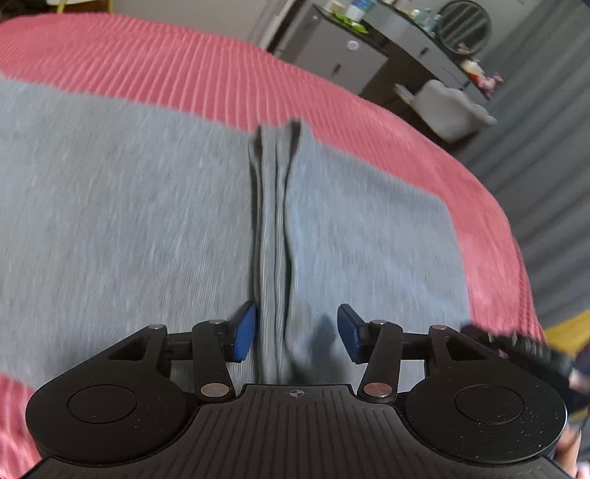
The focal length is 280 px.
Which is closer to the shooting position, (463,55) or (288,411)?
(288,411)

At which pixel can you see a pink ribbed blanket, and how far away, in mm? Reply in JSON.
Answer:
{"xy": [177, 70], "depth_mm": 260}

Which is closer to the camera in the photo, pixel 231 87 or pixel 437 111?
pixel 231 87

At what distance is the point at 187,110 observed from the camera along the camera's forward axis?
0.236 meters

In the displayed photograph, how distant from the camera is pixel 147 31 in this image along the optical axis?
0.892 ft

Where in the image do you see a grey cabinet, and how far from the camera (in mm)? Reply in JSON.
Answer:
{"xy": [332, 48], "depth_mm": 1066}

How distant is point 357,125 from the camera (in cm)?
40.7

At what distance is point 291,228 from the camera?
6.64 inches

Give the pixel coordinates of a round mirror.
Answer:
[466, 26]

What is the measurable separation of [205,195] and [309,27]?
1.333 meters

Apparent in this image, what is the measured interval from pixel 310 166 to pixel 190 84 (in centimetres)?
18.3

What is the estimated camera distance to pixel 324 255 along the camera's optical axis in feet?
0.589

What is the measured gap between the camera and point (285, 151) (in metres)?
0.201

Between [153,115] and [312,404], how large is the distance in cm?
22.3

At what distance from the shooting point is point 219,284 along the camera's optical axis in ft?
0.495

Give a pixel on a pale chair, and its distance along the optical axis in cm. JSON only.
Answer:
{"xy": [449, 107], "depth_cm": 110.9}

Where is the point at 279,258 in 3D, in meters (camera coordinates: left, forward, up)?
(0.010, 0.159, -0.010)

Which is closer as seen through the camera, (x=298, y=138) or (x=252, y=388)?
(x=252, y=388)

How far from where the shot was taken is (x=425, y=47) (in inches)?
40.55

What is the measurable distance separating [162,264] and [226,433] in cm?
11.4

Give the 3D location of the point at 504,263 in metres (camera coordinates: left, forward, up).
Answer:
(-0.476, 0.494, -0.049)
